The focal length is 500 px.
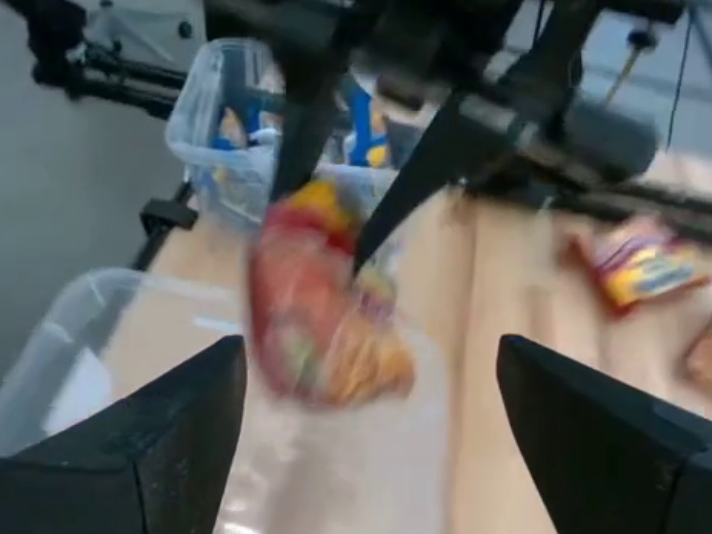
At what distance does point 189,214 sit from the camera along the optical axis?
1.802 feet

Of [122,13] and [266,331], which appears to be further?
[122,13]

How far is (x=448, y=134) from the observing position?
17.7 centimetres

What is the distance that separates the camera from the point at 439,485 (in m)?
0.424

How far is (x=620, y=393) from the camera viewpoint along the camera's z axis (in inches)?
3.11

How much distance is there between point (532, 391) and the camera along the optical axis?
93 millimetres

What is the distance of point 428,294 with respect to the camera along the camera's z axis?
0.541 meters

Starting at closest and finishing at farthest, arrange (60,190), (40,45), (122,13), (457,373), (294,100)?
(294,100)
(457,373)
(40,45)
(60,190)
(122,13)

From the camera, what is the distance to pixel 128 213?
161.2cm

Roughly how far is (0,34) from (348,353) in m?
2.661

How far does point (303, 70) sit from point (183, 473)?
15.1cm

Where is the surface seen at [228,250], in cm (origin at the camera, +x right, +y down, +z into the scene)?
(-13.9, -1.8, 53.6)

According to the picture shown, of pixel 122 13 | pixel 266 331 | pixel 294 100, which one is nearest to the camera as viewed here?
pixel 266 331

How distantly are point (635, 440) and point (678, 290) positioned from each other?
1.956ft

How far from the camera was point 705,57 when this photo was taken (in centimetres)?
282.7

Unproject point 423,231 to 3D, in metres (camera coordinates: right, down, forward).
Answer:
(0.079, -0.042, 0.594)

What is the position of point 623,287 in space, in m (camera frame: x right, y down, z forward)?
(0.284, 0.021, 0.544)

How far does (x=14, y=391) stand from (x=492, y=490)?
0.370 m

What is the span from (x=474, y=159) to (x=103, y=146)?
190.3cm

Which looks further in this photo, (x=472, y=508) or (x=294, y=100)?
(x=472, y=508)

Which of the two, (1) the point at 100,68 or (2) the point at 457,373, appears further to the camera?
(1) the point at 100,68

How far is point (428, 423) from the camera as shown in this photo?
1.492 ft

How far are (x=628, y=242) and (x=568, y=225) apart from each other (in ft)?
0.256
